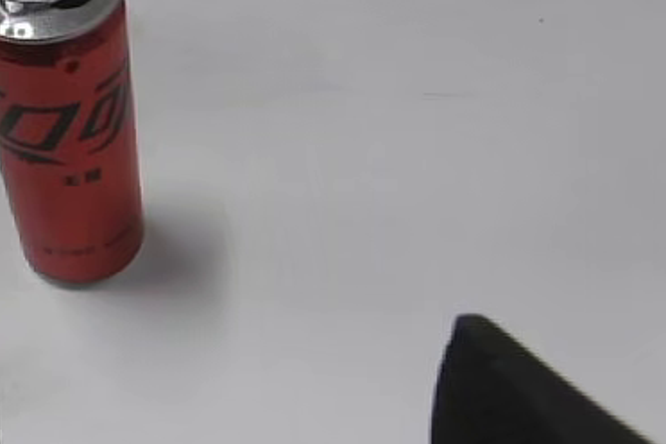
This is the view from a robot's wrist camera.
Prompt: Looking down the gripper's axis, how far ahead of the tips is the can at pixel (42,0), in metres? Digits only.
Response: 0.191

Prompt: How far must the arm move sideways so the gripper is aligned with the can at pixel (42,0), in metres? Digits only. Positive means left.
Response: 0.054

